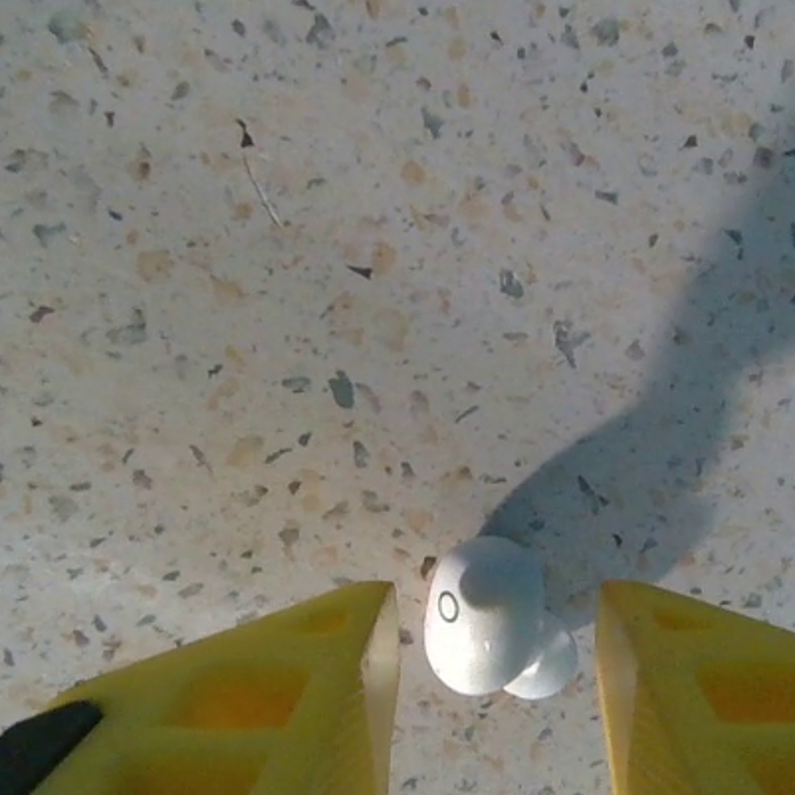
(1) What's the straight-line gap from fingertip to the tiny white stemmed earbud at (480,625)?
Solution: ~0.8 centimetres
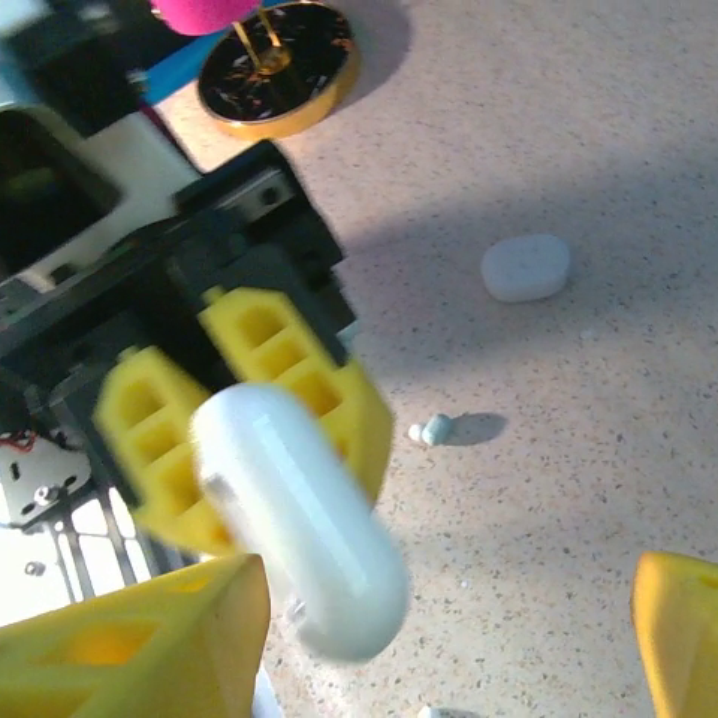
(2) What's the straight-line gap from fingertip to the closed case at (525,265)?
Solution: ~31.3 centimetres
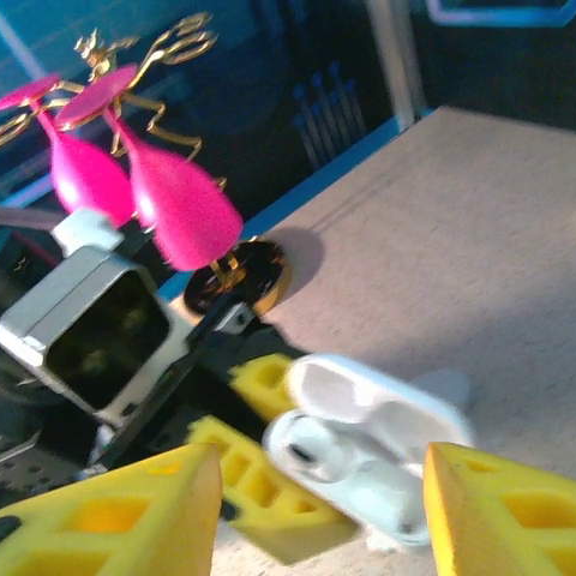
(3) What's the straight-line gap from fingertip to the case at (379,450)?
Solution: ~5.3 centimetres
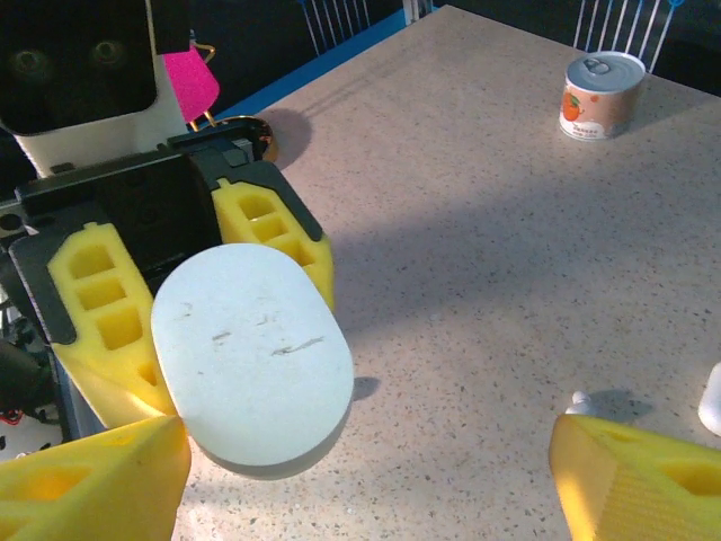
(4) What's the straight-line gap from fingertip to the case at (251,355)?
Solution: ~3.2 centimetres
